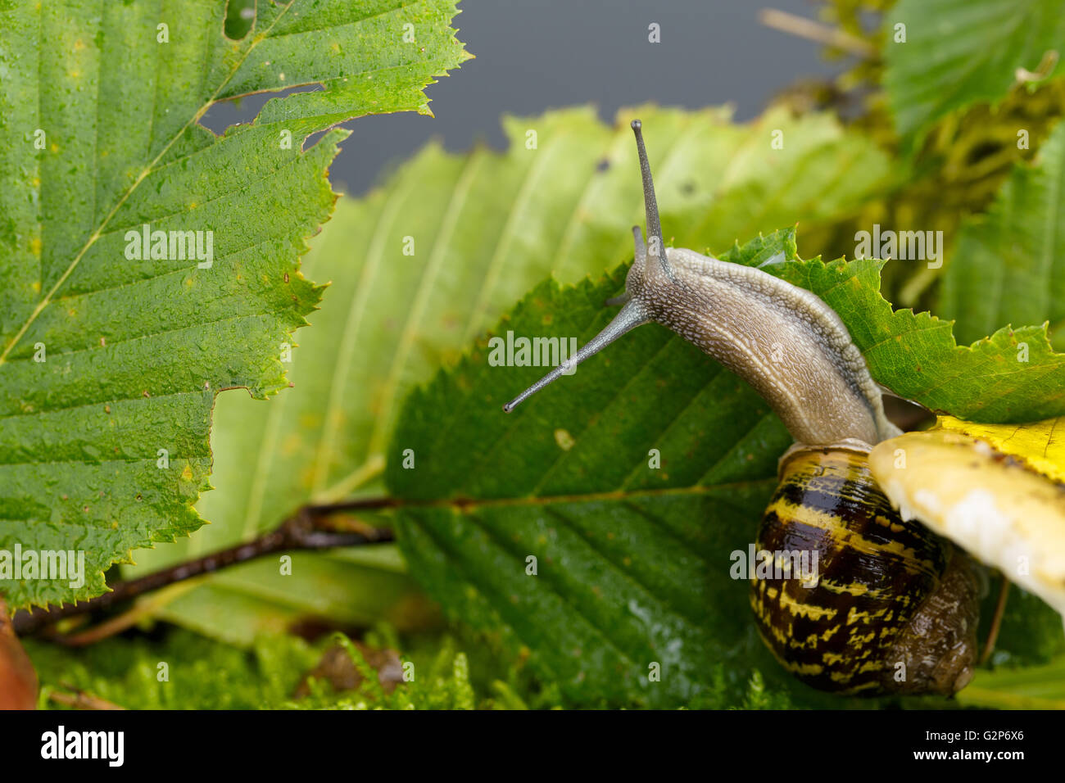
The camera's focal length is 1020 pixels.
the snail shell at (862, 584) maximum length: 3 centimeters.
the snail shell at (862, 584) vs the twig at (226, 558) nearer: The snail shell.
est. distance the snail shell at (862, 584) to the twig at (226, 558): 8 centimeters.
